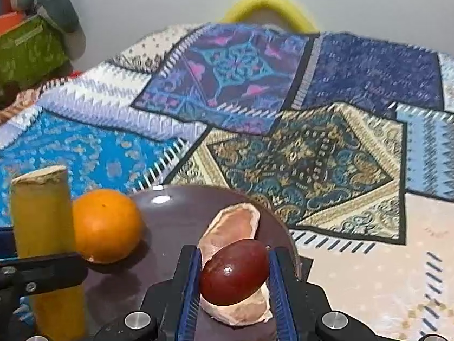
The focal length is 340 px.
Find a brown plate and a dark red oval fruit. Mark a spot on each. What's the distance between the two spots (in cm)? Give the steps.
Brown plate: at (176, 212), depth ≈ 28.9 cm
Dark red oval fruit: at (236, 271), depth ≈ 11.0 cm
Offset in the image plane ≈ 5.0 cm
Depth offset = 28.9 - 11.0 = 17.9 cm
Straight-line distance = √(offset in the image plane² + depth offset²) = √(5.0² + 17.9²) = 18.6 cm
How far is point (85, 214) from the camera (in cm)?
23.9
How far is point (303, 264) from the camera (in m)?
0.250
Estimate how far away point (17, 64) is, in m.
1.169
